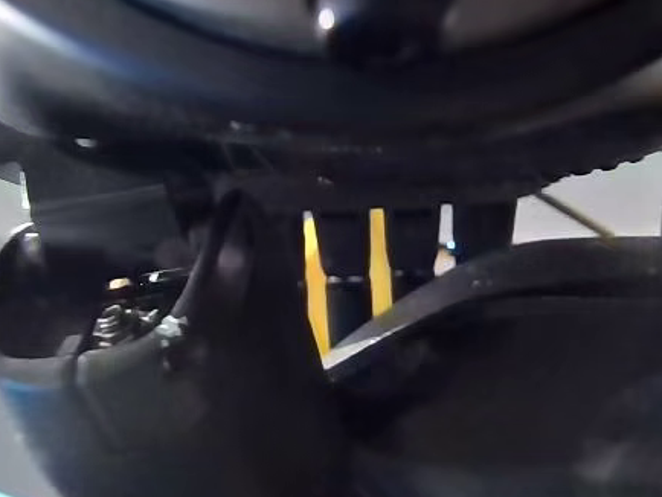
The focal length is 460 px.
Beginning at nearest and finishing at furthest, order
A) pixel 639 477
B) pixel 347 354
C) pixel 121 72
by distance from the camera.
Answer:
pixel 121 72 → pixel 639 477 → pixel 347 354

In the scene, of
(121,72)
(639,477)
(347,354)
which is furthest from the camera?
(347,354)

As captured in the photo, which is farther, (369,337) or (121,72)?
(369,337)

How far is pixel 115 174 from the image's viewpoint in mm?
62

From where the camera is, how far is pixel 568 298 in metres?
0.090

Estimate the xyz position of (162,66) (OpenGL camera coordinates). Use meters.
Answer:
(-0.018, 0.020, -0.051)

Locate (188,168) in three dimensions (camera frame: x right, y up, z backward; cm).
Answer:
(-2.0, 1.1, -6.4)

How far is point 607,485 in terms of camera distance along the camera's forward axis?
0.074 meters

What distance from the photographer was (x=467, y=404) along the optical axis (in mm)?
88

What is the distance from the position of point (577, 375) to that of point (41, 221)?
0.092 meters

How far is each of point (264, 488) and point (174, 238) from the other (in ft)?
0.125

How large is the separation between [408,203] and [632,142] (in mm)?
33

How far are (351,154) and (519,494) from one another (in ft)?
0.220

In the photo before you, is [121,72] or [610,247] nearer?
[121,72]

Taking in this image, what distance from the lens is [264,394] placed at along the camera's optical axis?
62mm

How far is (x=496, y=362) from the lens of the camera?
9.1cm

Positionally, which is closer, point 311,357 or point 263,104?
point 263,104

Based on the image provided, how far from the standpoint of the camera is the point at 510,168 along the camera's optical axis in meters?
0.069

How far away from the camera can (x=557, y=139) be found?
63 millimetres

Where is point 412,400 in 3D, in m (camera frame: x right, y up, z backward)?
(0.016, -0.031, -0.091)

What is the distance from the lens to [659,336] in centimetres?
8.2
